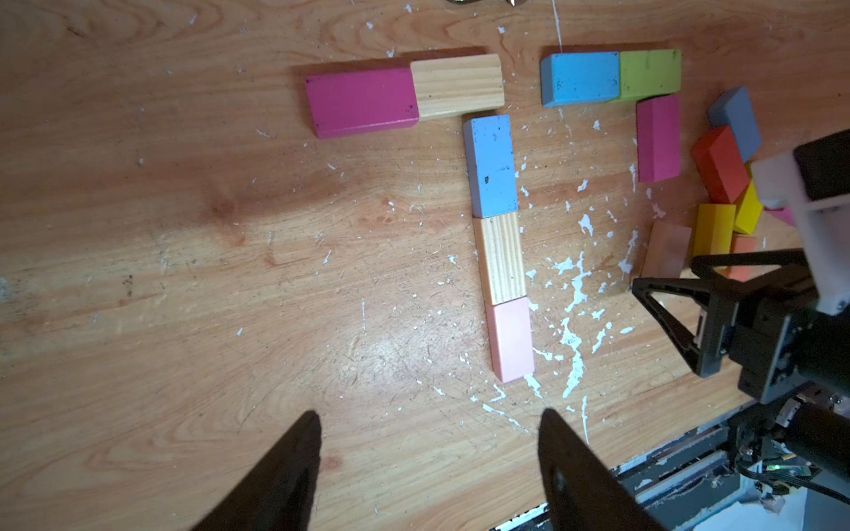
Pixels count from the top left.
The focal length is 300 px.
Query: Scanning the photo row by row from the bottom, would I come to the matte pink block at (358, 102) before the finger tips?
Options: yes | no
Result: no
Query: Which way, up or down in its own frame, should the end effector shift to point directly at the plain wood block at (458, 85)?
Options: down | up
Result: up
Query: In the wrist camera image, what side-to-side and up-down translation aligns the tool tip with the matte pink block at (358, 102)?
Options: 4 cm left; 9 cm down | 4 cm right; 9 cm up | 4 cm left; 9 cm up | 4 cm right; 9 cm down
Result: 4 cm left; 9 cm up
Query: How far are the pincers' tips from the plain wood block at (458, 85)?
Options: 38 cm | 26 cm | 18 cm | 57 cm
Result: 18 cm
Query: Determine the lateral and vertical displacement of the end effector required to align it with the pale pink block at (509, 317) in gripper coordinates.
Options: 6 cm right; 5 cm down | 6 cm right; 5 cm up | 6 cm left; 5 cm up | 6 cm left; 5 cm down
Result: 6 cm right; 5 cm down
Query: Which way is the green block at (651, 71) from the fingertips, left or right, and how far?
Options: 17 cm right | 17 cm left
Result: 17 cm right
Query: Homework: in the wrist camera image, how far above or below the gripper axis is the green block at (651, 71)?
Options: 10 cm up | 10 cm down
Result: 10 cm up
